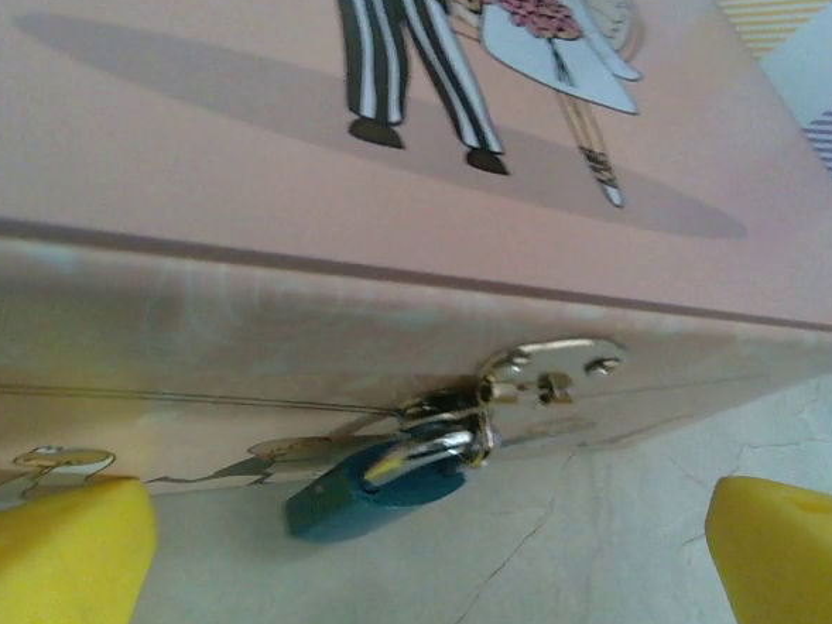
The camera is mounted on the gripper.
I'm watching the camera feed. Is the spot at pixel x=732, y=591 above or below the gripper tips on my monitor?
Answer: Below
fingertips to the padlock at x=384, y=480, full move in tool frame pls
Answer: 0.008 m left; 0.004 m up; 0.002 m forward
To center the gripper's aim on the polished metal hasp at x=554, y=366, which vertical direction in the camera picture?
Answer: Up
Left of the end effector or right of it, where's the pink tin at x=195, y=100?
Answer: Left
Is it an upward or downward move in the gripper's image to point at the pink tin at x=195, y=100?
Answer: Up
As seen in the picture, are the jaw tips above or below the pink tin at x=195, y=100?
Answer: Below
